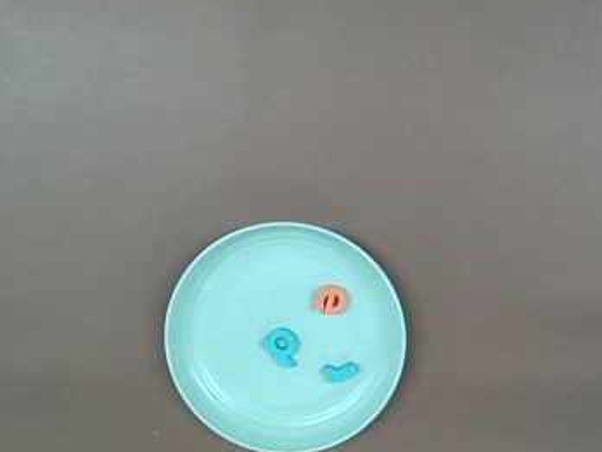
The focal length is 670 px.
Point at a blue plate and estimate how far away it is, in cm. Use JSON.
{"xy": [284, 374], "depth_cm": 57.7}
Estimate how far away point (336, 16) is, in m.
0.530
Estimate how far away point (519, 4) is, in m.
0.527
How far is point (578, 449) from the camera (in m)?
0.587
